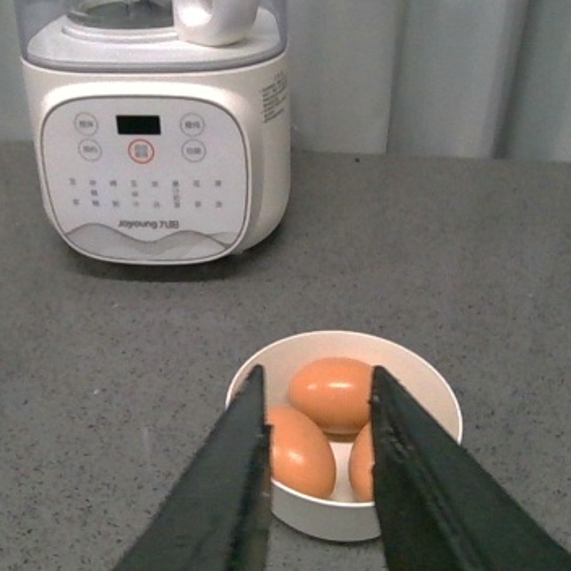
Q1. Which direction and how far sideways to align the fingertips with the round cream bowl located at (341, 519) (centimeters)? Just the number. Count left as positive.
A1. -3.3

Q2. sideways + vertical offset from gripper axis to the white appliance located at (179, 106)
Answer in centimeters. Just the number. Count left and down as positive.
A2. +5.6, +6.9

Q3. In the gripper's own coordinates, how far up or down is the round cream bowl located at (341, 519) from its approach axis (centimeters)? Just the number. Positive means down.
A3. +18.9

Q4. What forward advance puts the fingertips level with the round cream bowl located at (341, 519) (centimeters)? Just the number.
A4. 11.4

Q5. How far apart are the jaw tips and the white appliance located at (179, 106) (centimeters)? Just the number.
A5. 34.8

